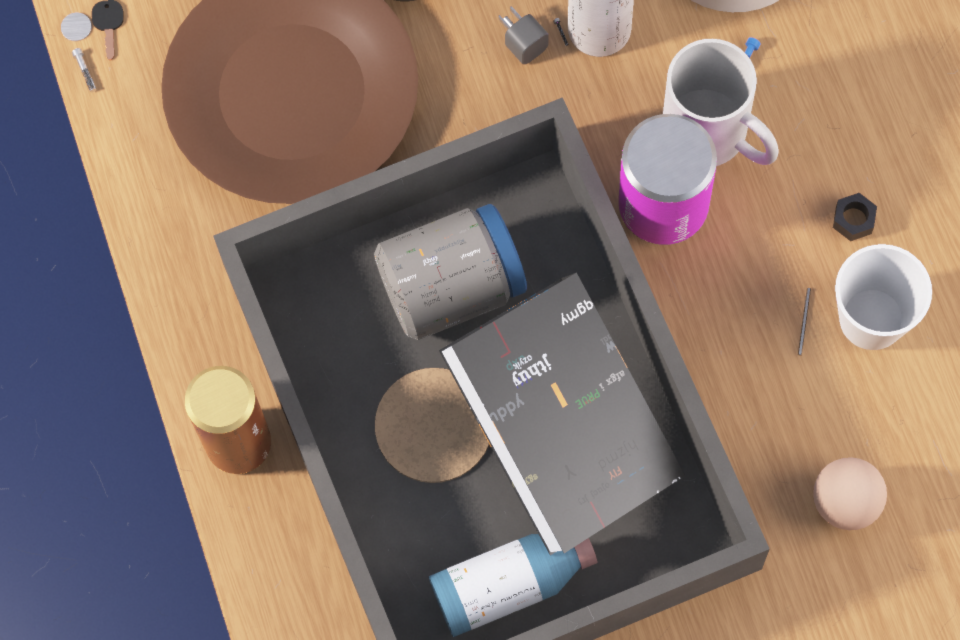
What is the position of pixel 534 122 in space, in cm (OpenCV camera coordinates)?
(4.3, -15.8, 211.5)

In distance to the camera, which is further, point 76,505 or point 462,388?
point 76,505

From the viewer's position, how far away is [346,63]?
2210 millimetres

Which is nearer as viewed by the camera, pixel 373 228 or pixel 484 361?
pixel 484 361

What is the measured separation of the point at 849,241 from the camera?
215.8cm

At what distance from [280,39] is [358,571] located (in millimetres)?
480

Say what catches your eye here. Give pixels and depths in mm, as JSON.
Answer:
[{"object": "jar", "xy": [450, 270], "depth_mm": 2070}, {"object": "cup", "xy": [881, 295], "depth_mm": 2140}]

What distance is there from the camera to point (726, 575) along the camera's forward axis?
6.690ft

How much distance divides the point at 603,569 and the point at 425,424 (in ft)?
0.600

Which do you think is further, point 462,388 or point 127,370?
point 127,370

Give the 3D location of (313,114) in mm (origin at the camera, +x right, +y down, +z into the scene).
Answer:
(-138, -170, 2198)

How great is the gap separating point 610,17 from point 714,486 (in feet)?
1.271

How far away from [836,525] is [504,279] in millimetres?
322

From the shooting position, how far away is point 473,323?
7.026ft

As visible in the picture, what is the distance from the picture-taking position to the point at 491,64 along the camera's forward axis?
2212mm

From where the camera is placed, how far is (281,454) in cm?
211.6

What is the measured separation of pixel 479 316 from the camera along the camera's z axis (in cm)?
214.3

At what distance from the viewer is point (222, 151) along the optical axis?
2.182m
